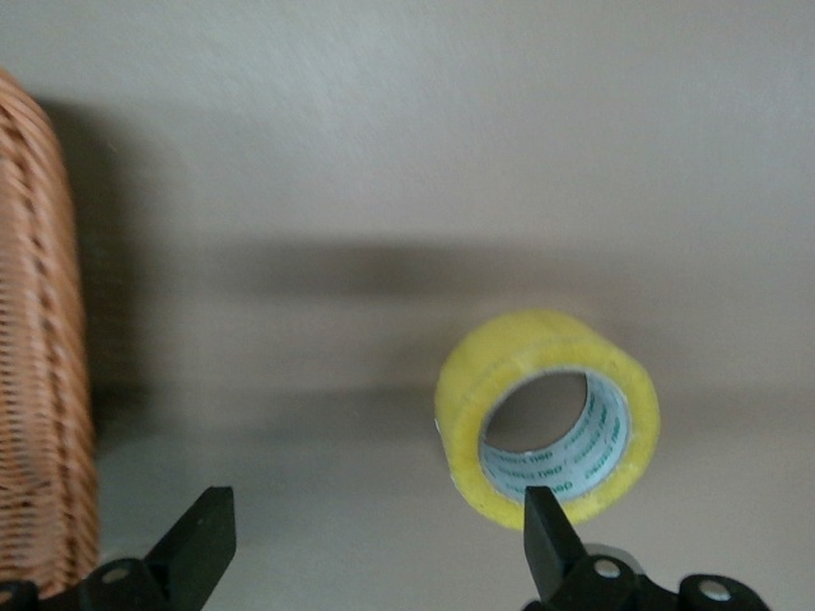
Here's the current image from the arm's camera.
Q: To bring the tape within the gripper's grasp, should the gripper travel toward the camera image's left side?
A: no
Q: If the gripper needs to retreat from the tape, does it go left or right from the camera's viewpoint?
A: left
